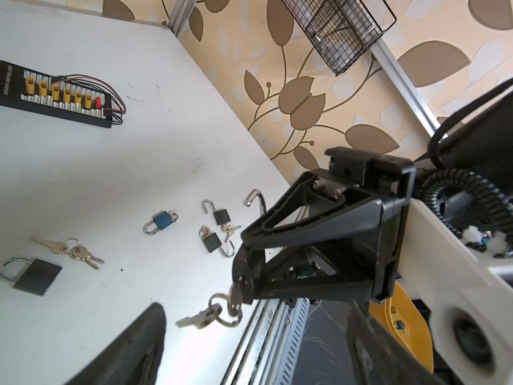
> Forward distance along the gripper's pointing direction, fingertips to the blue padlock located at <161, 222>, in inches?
That'd be 9.9 inches.
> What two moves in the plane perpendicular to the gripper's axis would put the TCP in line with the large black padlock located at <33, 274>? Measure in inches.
It's 10.0 inches left and 4.0 inches down in the gripper's frame.
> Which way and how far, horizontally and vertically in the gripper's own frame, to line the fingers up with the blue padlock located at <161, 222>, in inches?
Aligning the claw with the blue padlock located at <161, 222> in the gripper frame takes 6.4 inches left and 4.8 inches down.
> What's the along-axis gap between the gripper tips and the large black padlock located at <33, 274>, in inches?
Around 4.8 inches to go.
